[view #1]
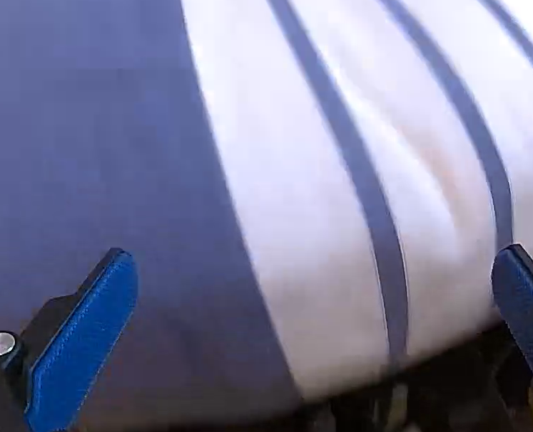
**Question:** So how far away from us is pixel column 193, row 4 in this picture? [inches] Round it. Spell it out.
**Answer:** Eight inches.

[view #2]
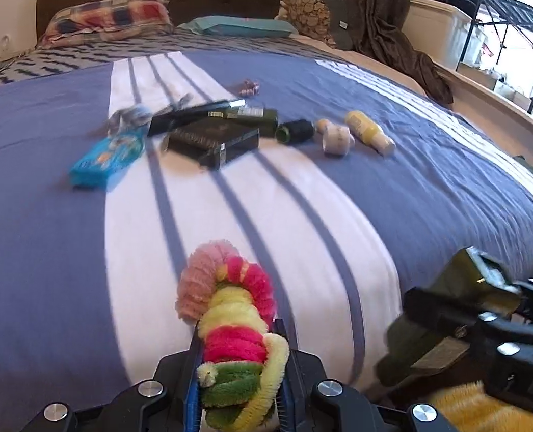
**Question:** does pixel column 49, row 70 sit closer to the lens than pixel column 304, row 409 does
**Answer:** No.

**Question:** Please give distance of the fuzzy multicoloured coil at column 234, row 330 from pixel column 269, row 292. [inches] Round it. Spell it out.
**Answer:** One inch.

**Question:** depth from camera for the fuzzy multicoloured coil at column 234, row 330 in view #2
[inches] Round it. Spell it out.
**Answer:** Four inches.

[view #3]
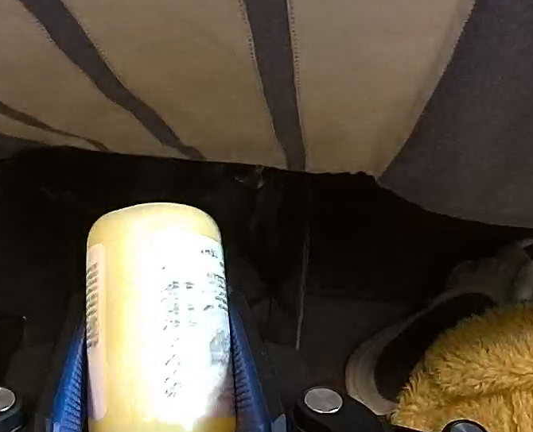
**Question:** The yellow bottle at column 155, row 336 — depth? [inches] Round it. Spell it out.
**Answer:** Four inches.

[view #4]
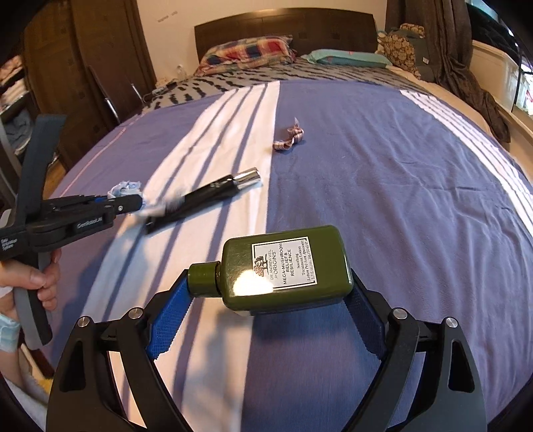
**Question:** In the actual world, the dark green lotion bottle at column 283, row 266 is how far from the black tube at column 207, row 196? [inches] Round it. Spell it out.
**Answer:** Six inches.

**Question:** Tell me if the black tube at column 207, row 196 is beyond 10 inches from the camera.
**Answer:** No.

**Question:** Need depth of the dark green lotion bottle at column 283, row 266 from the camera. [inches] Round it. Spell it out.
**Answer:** Four inches.

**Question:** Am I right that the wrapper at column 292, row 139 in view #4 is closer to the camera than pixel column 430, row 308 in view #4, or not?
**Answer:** No.

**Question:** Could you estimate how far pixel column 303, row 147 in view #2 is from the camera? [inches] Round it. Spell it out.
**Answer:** Fourteen inches.

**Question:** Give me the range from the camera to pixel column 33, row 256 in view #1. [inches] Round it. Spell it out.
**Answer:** Six inches.

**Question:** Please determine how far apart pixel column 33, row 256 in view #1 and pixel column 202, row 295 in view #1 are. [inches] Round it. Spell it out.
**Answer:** Three inches.

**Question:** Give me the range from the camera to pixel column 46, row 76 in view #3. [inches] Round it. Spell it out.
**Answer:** Five inches.

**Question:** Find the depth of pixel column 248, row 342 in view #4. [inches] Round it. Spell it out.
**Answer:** Five inches.

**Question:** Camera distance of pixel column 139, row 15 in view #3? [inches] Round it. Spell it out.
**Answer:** Four inches.

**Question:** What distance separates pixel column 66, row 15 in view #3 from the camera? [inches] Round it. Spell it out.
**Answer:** Four inches.

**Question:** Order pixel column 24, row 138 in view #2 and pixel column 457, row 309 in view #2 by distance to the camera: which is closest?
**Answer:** Pixel column 457, row 309 in view #2.

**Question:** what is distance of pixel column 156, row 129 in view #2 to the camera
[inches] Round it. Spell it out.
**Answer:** Fourteen inches.

